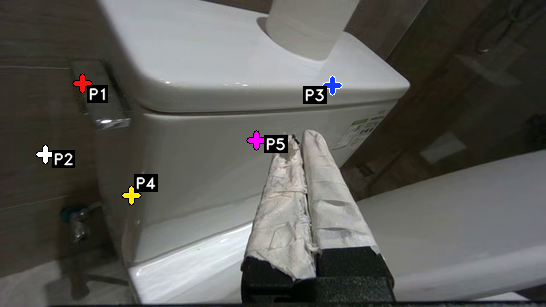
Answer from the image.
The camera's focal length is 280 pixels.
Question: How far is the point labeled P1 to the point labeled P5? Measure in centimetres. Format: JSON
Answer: {"value_cm": 16.6}

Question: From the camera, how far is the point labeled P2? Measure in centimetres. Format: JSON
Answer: {"value_cm": 48.7}

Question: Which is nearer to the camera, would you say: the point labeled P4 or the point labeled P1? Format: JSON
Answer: {"value": "point labeled P1"}

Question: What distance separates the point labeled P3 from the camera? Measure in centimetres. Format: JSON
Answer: {"value_cm": 31.9}

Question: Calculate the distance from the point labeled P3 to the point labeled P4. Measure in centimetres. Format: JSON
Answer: {"value_cm": 25.0}

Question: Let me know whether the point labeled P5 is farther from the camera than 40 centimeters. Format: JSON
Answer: {"value": false}

